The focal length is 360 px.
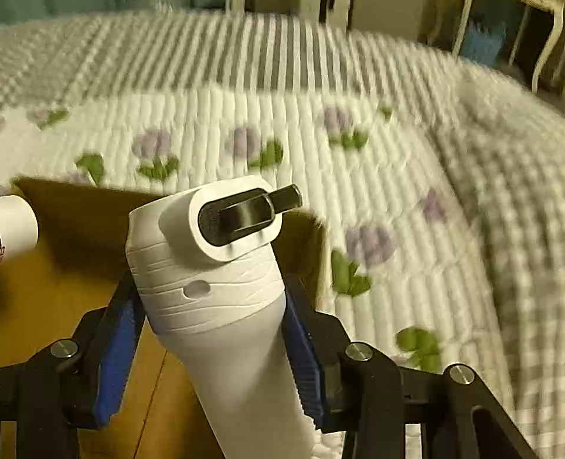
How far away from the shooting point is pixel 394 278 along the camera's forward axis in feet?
0.925

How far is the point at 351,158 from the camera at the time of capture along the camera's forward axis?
0.365 metres

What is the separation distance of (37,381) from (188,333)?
43 mm

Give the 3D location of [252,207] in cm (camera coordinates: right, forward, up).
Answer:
(-0.7, 9.1, 0.5)

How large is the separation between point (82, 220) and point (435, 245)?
282 mm

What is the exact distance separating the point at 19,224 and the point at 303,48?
0.433 m

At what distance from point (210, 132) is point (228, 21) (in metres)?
0.239

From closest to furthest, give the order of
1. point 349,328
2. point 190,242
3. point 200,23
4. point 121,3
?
point 190,242
point 349,328
point 200,23
point 121,3

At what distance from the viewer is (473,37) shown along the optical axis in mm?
1605

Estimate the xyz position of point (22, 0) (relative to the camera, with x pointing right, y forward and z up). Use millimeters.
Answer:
(-1044, 977, 942)

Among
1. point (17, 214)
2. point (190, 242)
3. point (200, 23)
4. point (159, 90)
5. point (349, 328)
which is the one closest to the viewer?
point (190, 242)

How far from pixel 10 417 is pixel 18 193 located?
220mm

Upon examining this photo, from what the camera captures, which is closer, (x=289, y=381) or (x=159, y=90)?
(x=289, y=381)

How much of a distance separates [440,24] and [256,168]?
2121 millimetres

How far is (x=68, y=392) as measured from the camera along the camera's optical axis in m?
0.062

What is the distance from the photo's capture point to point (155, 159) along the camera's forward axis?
1.159 ft

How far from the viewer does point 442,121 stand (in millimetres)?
408

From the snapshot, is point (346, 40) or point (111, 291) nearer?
point (111, 291)

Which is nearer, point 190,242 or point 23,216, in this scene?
point 190,242

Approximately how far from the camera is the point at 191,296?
9.1 cm

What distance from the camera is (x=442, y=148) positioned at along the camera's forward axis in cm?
35.5

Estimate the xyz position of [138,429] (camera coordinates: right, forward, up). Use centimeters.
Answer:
(-10.3, 23.4, -16.1)

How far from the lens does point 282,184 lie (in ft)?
1.133
